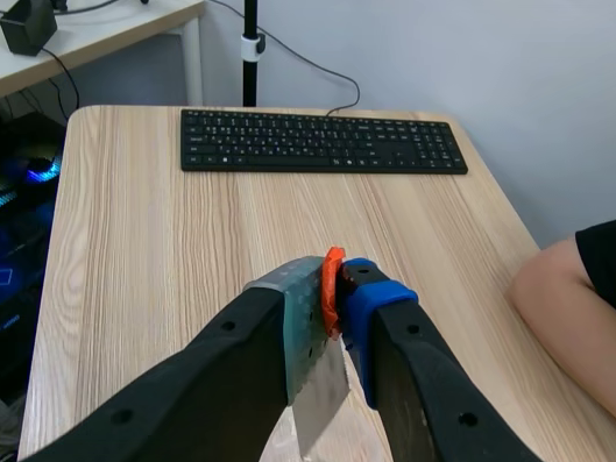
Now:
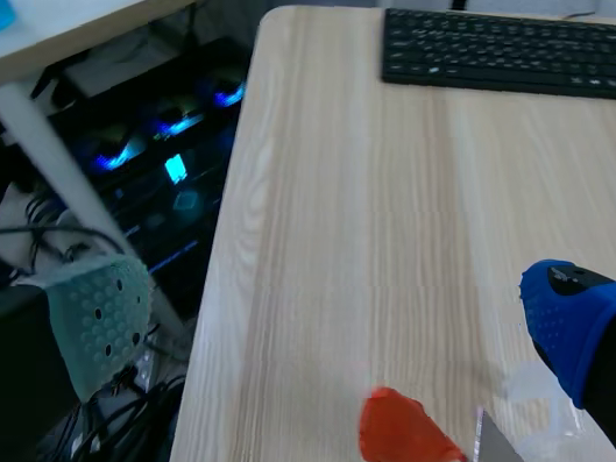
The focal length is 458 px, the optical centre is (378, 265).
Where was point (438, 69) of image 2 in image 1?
[228, 158]
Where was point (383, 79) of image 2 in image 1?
[183, 169]
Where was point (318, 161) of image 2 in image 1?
[130, 241]
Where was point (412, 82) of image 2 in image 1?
[208, 169]
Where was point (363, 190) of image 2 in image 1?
[170, 262]
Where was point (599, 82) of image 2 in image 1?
[352, 162]
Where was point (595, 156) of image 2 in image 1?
[350, 218]
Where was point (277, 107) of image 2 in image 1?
[89, 198]
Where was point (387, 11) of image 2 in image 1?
[183, 111]
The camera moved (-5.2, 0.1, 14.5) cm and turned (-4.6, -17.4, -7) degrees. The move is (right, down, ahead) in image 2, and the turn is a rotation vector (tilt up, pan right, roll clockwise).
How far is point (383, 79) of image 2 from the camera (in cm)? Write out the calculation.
Same point in image 1: (183, 169)
Lens distortion: small
Corrected for the turn = (183, 169) rotated by (4.6, 17.4, 7) degrees = (344, 124)
Parallax in y = 124 - 79 = 45 px
Pixels from centre = 124 - 265 = -141 px
Depth = (focal length · move down - pixels from centre · move ahead) / parallax = (458 · 0.1 - (-141) · 14.5) / 45 = (45.8 - (-2044.5)) / 45 = 2090.3 / 45 = 46.5 cm
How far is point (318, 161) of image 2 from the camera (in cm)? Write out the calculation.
Same point in image 1: (130, 241)
Lens distortion: small
Corrected for the turn = (130, 241) rotated by (4.6, 17.4, 7) degrees = (293, 189)
Parallax in y = 189 - 161 = 28 px
Pixels from centre = 189 - 265 = -76 px
Depth = (focal length · move down - pixels from centre · move ahead) / parallax = (458 · 0.1 - (-76) · 14.5) / 28 = (45.8 - (-1102)) / 28 = 1147.8 / 28 = 41.0 cm
